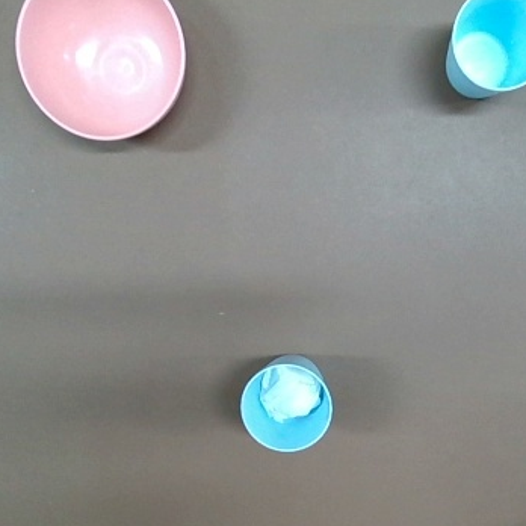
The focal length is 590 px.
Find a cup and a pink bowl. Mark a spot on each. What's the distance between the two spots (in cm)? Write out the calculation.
Cup: pixel (502, 38), depth ≈ 49.7 cm
Pink bowl: pixel (99, 32), depth ≈ 49.5 cm
Offset in the image plane ≈ 34.5 cm
Depth offset = 49.7 - 49.5 = 0.2 cm
Total distance = √(offset in the image plane² + depth offset²) = √(34.5² + 0.2²) = 34.5 cm
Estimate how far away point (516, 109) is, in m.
0.518
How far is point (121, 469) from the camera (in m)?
0.589
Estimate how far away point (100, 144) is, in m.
0.525
